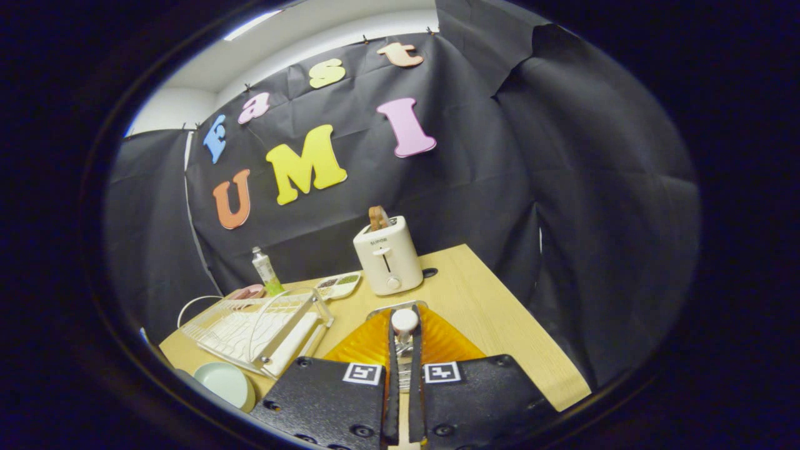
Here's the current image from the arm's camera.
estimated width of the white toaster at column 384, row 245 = 0.125 m
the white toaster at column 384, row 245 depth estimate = 0.416 m
